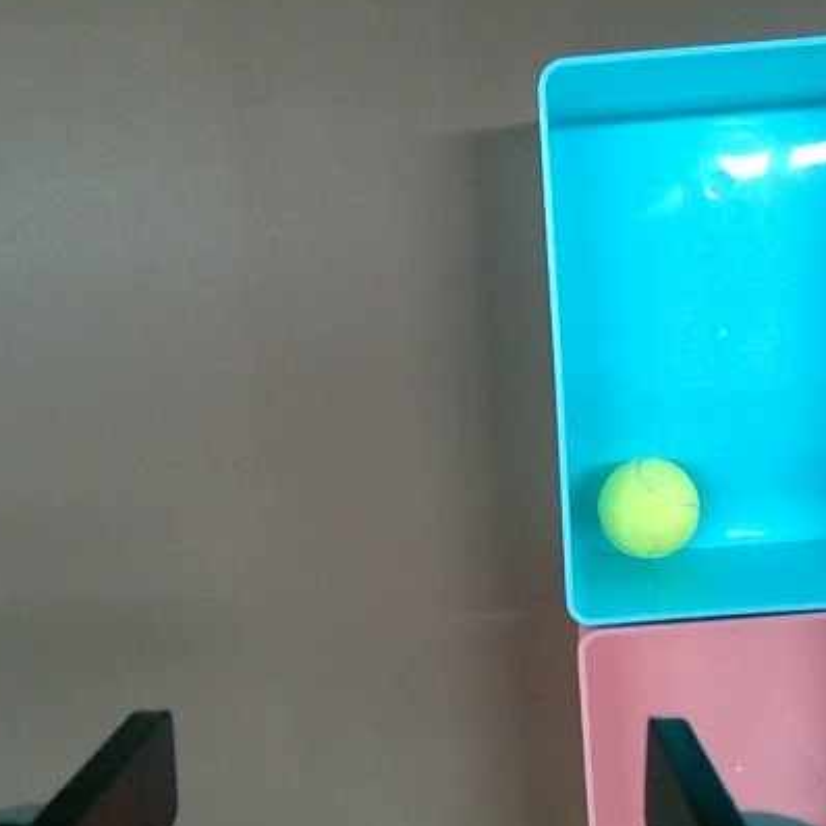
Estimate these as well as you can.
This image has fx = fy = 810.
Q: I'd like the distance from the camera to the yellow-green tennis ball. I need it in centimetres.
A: 51.1 centimeters
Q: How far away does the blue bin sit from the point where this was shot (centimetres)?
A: 53.3 centimeters
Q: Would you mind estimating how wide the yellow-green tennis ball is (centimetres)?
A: 6.3 centimeters
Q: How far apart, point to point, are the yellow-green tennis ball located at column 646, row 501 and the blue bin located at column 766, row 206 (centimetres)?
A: 21.4 centimeters
